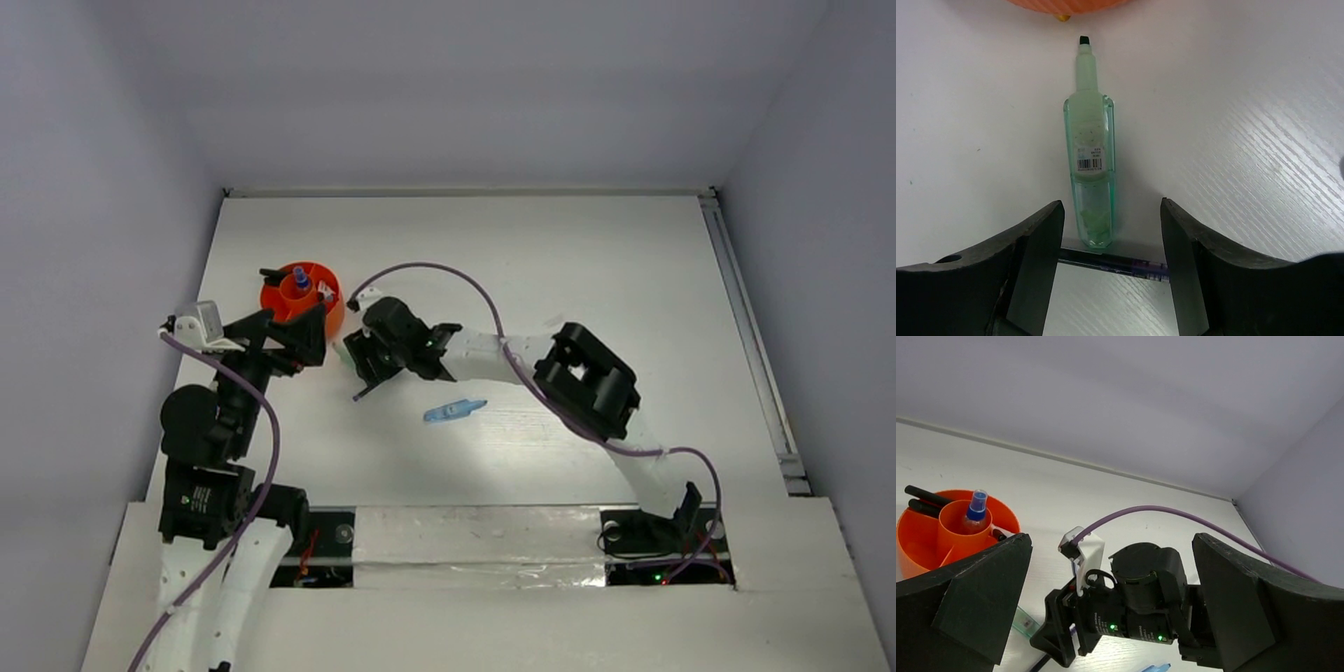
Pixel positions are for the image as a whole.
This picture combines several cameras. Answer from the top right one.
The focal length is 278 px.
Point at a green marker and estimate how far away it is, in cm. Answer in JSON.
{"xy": [1092, 175], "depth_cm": 14.7}
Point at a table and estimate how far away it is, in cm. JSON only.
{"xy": [1246, 105], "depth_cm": 14.0}
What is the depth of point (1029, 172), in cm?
16.5
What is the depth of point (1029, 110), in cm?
16.3
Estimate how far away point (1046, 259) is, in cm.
11.4
